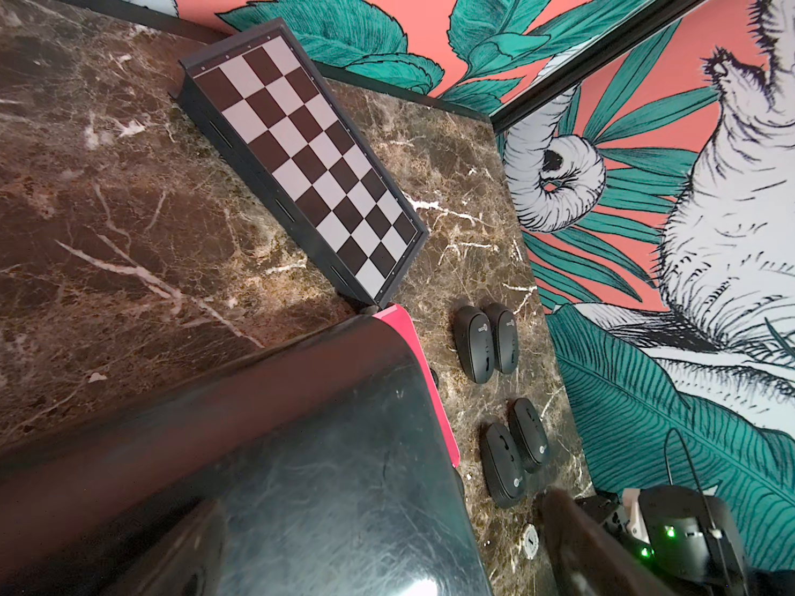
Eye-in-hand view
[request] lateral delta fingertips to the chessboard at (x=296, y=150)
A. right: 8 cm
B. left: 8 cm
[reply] B
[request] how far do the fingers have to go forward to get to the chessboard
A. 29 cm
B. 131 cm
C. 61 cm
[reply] A
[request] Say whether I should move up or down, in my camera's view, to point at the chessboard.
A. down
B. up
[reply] B
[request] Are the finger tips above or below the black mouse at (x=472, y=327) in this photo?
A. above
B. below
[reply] B
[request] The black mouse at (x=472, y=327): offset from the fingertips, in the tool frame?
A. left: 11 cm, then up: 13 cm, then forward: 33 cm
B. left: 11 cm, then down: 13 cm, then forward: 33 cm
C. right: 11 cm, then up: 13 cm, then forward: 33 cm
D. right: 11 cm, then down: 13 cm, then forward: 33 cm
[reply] D
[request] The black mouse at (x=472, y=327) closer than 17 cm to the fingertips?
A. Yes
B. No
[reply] B
